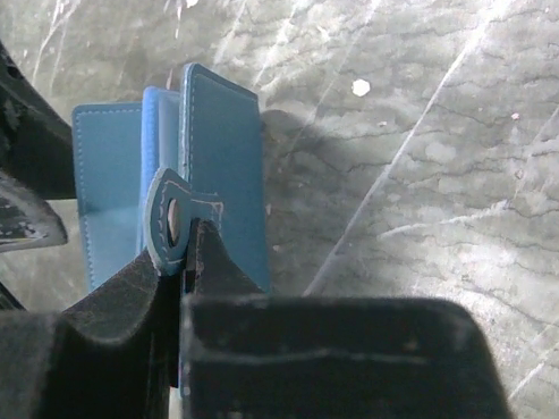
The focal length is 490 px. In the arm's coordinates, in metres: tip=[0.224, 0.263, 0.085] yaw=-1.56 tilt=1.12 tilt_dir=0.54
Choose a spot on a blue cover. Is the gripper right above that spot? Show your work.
Blue cover: at (107, 132)
Where the gripper would land: (332, 217)
Gap right in the picture ≈ -0.063 m
Gap up in the picture ≈ 0.035 m
Picture right, in the arm's axes = (cos(yaw), sin(yaw)) = (cos(-1.56), sin(-1.56)) = (0.011, -1.000)
Picture up, in the arm's axes = (-sin(yaw), cos(yaw)) = (1.000, 0.011)
Move = gap right × picture right + gap up × picture up = -0.063 × (0.011, -1.000) + 0.035 × (1.000, 0.011) = (0.034, 0.063) m
Target = tip + move = (0.224, 0.263) + (0.034, 0.063) = (0.258, 0.326) m
Distance to move = √(0.034² + 0.063²) = 0.072 m
Lined up (within 0.02 m)? 0.072 ≥ 0.02, so no
